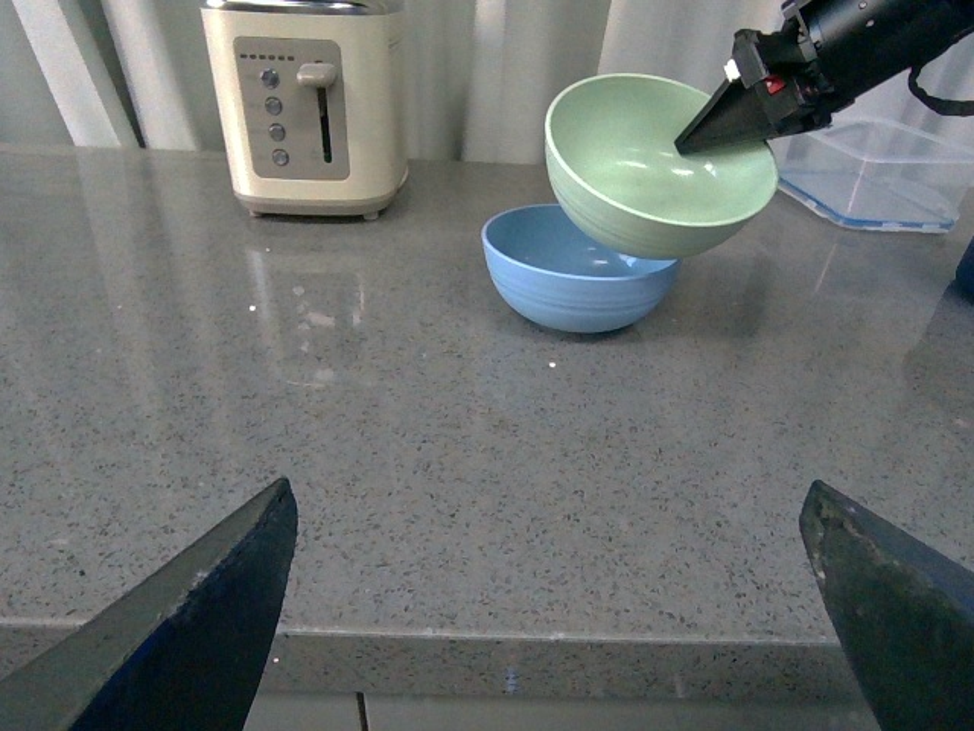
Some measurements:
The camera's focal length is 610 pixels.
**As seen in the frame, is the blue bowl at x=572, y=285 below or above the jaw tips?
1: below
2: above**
2: above

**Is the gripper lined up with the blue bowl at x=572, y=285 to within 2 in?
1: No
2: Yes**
1: No

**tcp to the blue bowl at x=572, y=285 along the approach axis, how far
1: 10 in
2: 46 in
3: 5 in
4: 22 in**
1: 10 in

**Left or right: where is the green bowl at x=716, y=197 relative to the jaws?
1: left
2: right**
2: right

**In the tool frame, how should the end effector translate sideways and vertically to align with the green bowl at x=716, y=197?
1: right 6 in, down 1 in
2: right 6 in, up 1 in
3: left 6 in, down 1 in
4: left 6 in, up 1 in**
1: right 6 in, down 1 in

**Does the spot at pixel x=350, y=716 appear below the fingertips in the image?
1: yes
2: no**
1: yes

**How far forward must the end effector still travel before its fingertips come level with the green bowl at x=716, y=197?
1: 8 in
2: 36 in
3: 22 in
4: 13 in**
4: 13 in

